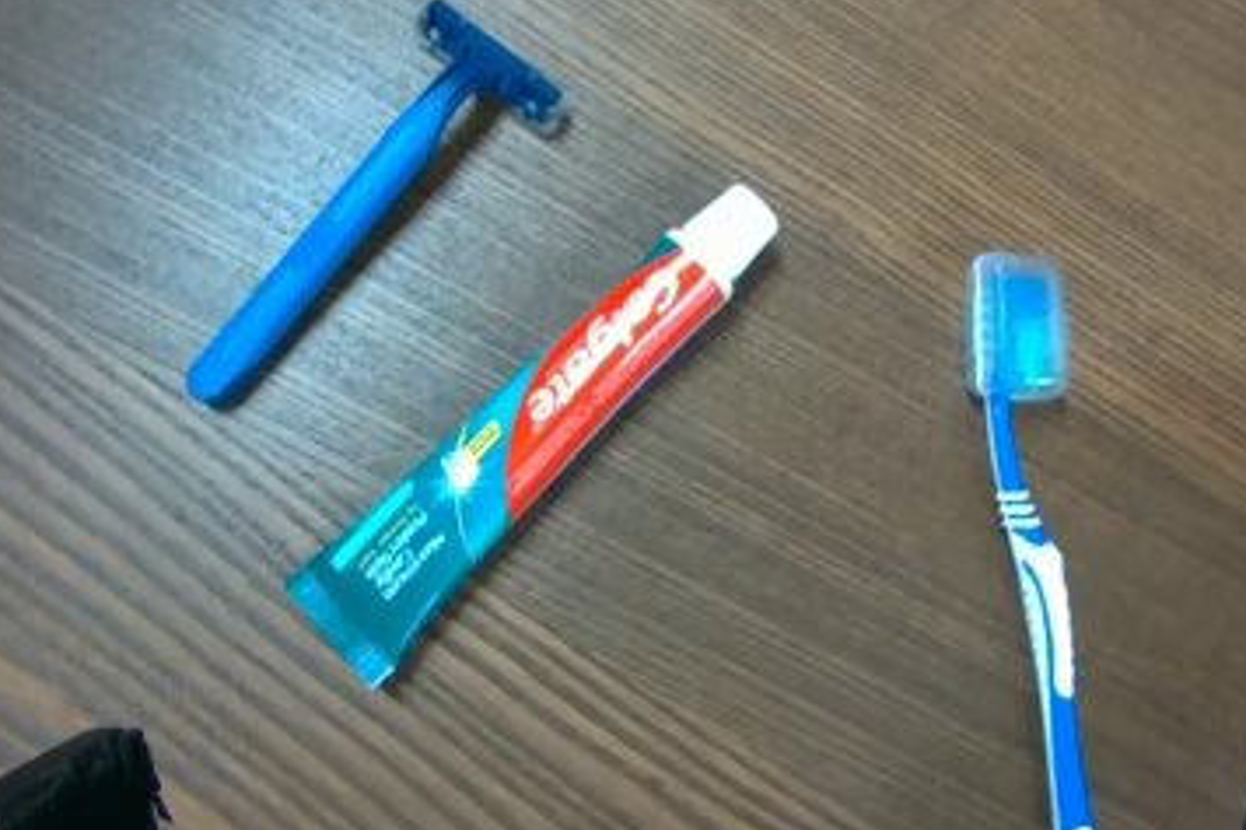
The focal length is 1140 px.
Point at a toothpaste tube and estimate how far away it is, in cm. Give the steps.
Position in the image: (383, 576)
Edges: (328, 639), (764, 203)
Size in pixels = √((764 - 328)² + (639 - 203)²) = 617 px
Physical size ≈ 14.5 cm
Depth = focal length × physical size / size in pixels = 1140 × 14.5 / 617 = 26.8 cm
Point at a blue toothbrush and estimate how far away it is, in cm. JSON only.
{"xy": [1013, 281], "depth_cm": 28.4}
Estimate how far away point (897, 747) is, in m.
0.278
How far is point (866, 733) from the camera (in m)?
0.278
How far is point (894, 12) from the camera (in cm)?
30.6
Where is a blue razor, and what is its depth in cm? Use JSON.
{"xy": [484, 71], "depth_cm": 28.0}
